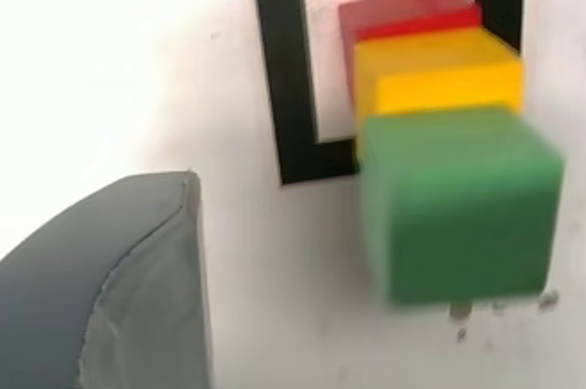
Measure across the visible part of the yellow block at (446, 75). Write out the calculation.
True size ≈ 4.6 cm
Edge pixels: (356, 86), (521, 66)
Apparent size = √((521 - 356)² + (86 - 66)²) = 166 px
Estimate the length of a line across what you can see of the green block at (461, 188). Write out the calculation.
True size ≈ 5.2 cm
Edge pixels: (458, 110), (467, 301)
Apparent size = √((467 - 458)² + (301 - 110)²) = 191 px
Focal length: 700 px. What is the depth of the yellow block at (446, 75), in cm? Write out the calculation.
Depth = focal length × true size / apparent size = 700 × 4.6 / 166 = 19.4 cm
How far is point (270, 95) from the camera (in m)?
0.277
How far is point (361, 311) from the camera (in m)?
0.328
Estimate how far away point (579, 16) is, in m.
0.258
